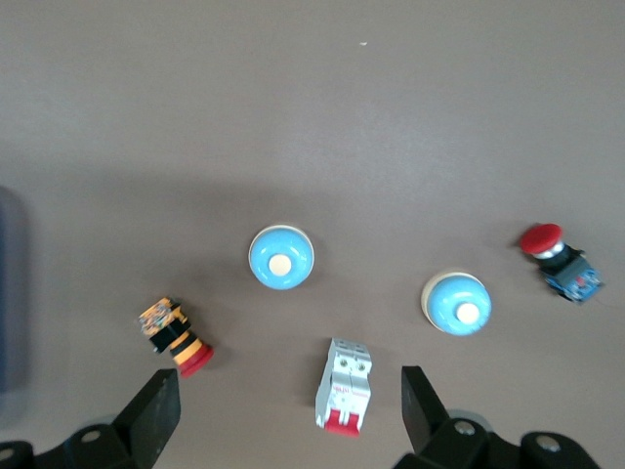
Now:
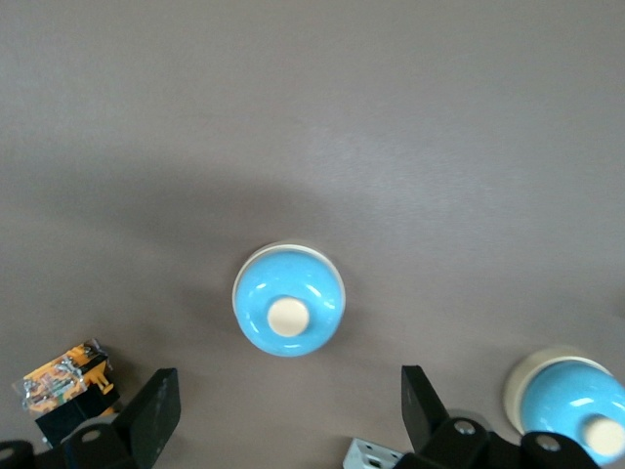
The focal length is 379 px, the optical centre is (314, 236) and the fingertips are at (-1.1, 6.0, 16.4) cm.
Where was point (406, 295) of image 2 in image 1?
[352, 247]
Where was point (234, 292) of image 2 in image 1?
[249, 256]
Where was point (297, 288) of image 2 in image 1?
[283, 248]
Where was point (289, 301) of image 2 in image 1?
[279, 256]
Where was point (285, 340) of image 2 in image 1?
[281, 279]
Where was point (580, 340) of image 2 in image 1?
[464, 263]
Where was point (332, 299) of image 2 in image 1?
[305, 254]
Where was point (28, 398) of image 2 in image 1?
[143, 327]
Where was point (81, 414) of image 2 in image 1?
[172, 333]
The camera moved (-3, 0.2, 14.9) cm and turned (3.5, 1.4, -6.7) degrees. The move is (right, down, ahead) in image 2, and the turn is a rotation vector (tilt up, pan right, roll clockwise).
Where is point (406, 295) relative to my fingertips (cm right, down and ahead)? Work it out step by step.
Match in image 1: (352, 247)
Lens distortion: small
With the camera's turn undone = (352, 247) rotated by (-3.5, -1.4, 6.7) degrees = (340, 274)
Shift in x = 340 − 406 = -66 px
Pixels from centre = 340 − 314 = 26 px
Depth = (focal length × move right − pixels from centre × move ahead) ÷ shift = (379 × (-3) − 26 × 14.9) ÷ (-66) = (-1137 − 387.4) ÷ (-66) = -1524.4 ÷ (-66) = 23.1 cm
Right of the camera = (x − centre x) × depth ÷ focal length = (406 − 314) × 23.1 ÷ 379 = 5.6 cm
Down from the camera = (y − centre y) × depth ÷ focal length = (295 − 236) × 23.1 ÷ 379 = 3.6 cm
Offset = (right, down, depth) − fingertips = (5.6, 3.6, 23.1) − (-1.1, 6.0, 16.4) = (6.7, -2.4, 6.7) cm
Would closing now pinch that exact spot? no
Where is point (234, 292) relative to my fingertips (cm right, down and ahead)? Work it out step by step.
Match in image 1: (249, 256)
Lens distortion: small
With the camera's turn undone = (249, 256) rotated by (-3.5, -1.4, 6.7) degrees = (236, 271)
Shift in y = 271 − 292 = -21 px
Pixels from centre = 271 − 236 = 35 px
Depth = (focal length × move down − pixels from centre × move ahead) ÷ shift = (379 × 0.2 − 35 × 14.9) ÷ (-21) = (75.8 − 521.5) ÷ (-21) = -445.7 ÷ (-21) = 21.2 cm
Right of the camera = (x − centre x) × depth ÷ focal length = (234 − 314) × 21.2 ÷ 379 = -4.5 cm
Down from the camera = (y − centre y) × depth ÷ focal length = (292 − 236) × 21.2 ÷ 379 = 3.1 cm
Offset = (right, down, depth) − fingertips = (-4.5, 3.1, 21.2) − (-1.1, 6.0, 16.4) = (-3.4, -2.9, 4.8) cm
Would closing now pinch that exact spot? no
